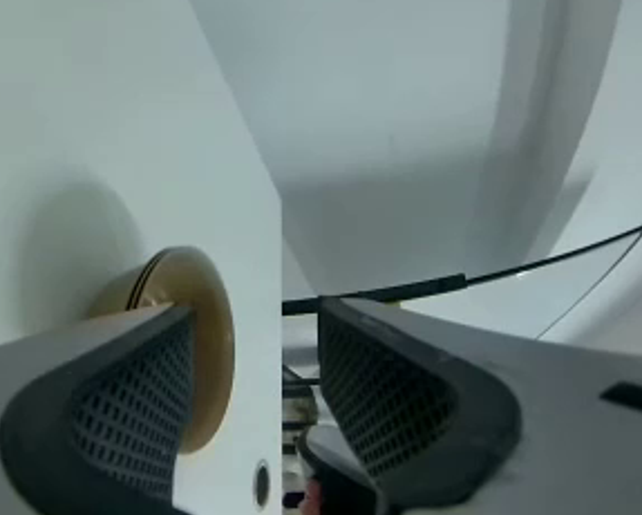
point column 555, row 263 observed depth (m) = 0.830
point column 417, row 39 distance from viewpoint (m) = 0.573
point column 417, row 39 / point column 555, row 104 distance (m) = 0.428
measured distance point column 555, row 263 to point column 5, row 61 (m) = 1.054
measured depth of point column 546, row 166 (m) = 0.867
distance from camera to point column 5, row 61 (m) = 0.103
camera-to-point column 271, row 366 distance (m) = 0.532
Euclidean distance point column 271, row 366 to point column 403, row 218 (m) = 0.725
